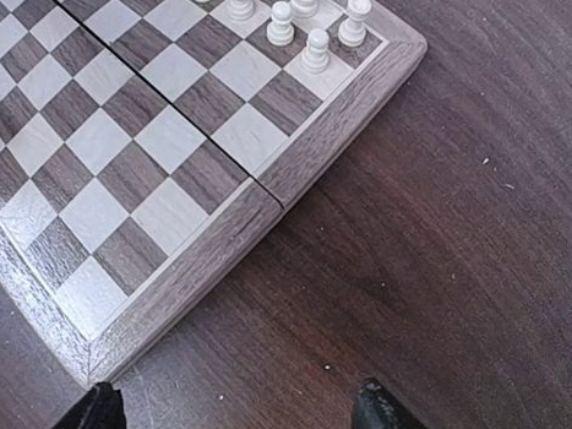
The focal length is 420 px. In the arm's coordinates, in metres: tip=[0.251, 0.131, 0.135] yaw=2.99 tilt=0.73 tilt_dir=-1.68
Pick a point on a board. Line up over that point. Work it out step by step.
Board: pixel (156, 135)
Going straight down, the gripper lands at: (246, 355)
Gap right in the image ≈ -0.045 m
Gap up in the image ≈ 0.118 m
Image right, in the arm's axes = (cos(yaw), sin(yaw)) = (cos(2.99), sin(2.99)) = (-0.989, 0.151)
Image up, in the arm's axes = (-sin(yaw), cos(yaw)) = (-0.151, -0.989)
Move = gap right * image right + gap up * image up = -0.045 * (-0.989, 0.151) + 0.118 * (-0.151, -0.989) = (0.027, -0.123) m
Target = tip + move = (0.251, 0.131) + (0.027, -0.123) = (0.278, 0.008) m
Length of the move = sqrt(0.027^2 + (-0.123)^2) = 0.126 m
Lined up already (within 0.02 m)? 0.126 >= 0.02, so no
